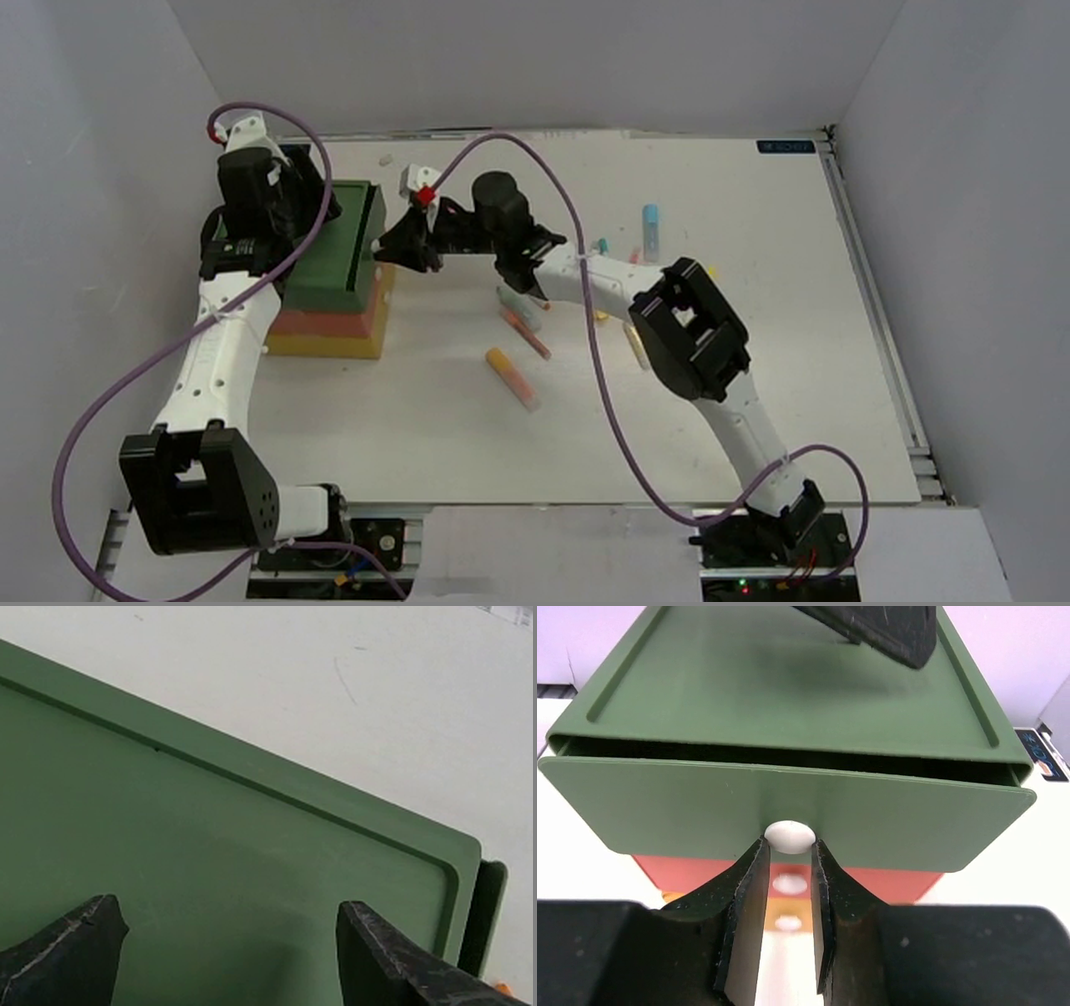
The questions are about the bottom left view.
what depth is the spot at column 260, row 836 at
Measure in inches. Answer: 6.5 inches
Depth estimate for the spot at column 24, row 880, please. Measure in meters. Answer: 0.146 meters
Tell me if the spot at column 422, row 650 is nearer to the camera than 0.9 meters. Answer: yes
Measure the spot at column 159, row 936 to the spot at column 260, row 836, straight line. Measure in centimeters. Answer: 3.9 centimeters
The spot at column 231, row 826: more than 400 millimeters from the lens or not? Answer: no
